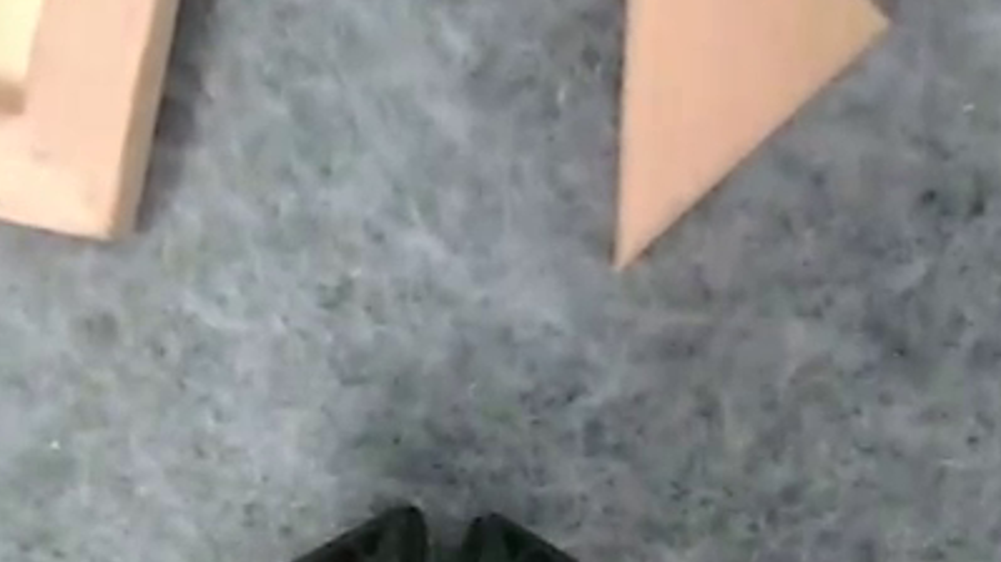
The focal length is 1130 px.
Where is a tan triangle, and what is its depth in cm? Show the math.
Location: (723, 3)
Edge pixels: (624, 14), (887, 27)
Size in pixels = √((887 − 624)² + (27 − 14)²) = 263 px
Actual size ≈ 2.5 cm
Distance = focal length × actual size / size in pixels = 1130 × 2.5 / 263 = 10.7 cm
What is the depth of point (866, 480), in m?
0.127
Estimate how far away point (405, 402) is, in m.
0.120
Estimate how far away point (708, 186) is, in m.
0.112
